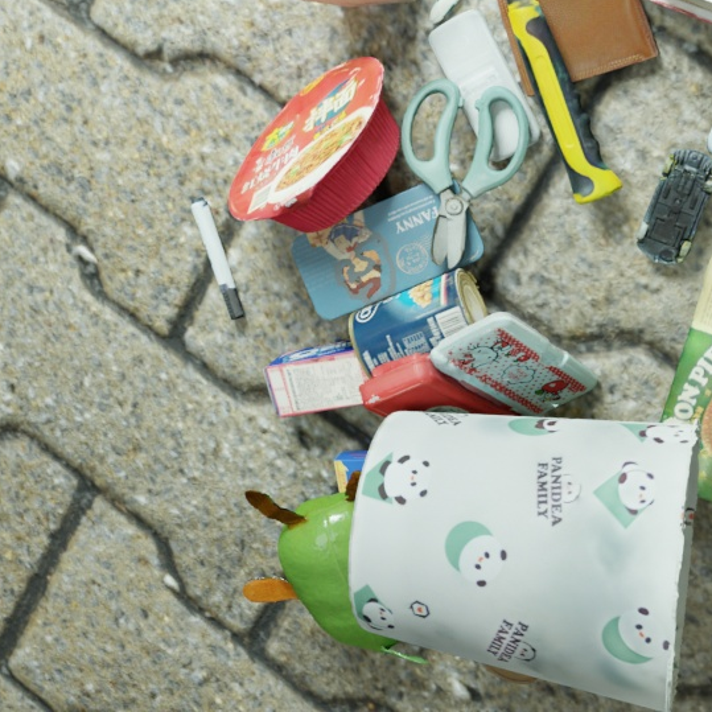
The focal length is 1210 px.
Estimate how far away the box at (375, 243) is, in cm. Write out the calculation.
Edges: (306, 289), (473, 221)
Actual size ≈ 16.8 cm
Apparent size = √((473 − 306)² + (289 − 221)²) = 180 px
Distance from the camera = focal length × actual size / apparent size = 1210 × 16.8 / 180 = 112.9 cm
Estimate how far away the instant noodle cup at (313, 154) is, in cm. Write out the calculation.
Edges: (379, 62), (238, 220)
Actual size ≈ 19.3 cm
Apparent size = √((379 − 238)² + (220 − 62)²) = 212 px
Distance from the camera = focal length × actual size / apparent size = 1210 × 19.3 / 212 = 110.2 cm
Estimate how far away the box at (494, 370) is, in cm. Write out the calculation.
Edges: (365, 382), (598, 380)
Actual size ≈ 20.8 cm
Apparent size = √((598 − 365)² + (382 − 380)²) = 233 px
Distance from the camera = focal length × actual size / apparent size = 1210 × 20.8 / 233 = 108.0 cm
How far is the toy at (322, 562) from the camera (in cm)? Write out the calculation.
Edges: (339, 460), (408, 661)
Actual size ≈ 20.8 cm
Apparent size = √((408 − 339)² + (661 − 460)²) = 213 px
Distance from the camera = focal length × actual size / apparent size = 1210 × 20.8 / 213 = 118.2 cm
